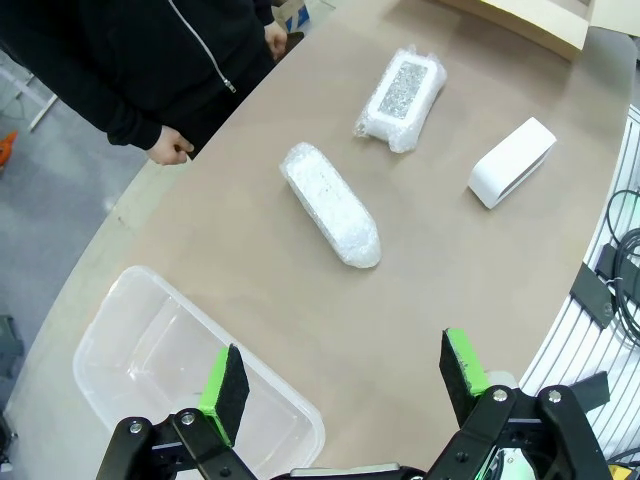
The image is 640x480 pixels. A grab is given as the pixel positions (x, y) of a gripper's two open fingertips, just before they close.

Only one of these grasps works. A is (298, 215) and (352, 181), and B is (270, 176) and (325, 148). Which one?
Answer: A

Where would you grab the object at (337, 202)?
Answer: [[305, 221], [355, 187]]

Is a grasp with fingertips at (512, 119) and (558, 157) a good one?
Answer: No

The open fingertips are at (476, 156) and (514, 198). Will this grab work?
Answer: Yes

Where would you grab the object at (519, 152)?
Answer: [[488, 142], [534, 185]]

